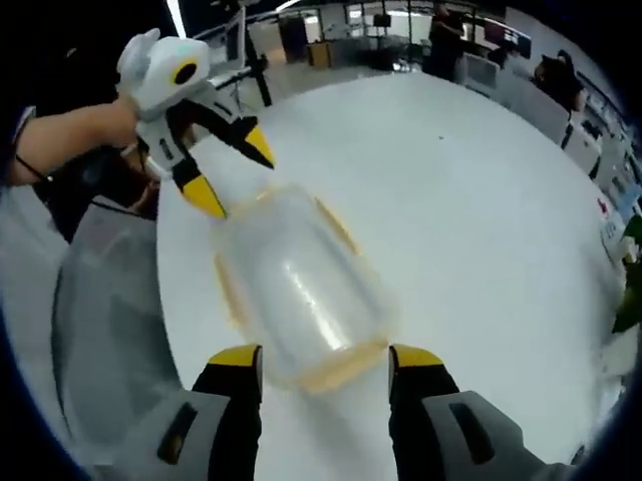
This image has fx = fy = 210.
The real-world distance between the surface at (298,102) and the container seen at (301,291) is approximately 59.2 cm.
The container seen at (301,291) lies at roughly 23.0 cm from the camera.
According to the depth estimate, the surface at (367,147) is 35.4 cm from the camera.
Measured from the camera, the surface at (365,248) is 24.6 cm away.
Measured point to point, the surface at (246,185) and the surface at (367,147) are 22.9 cm apart.
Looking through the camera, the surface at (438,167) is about 30.5 cm away.
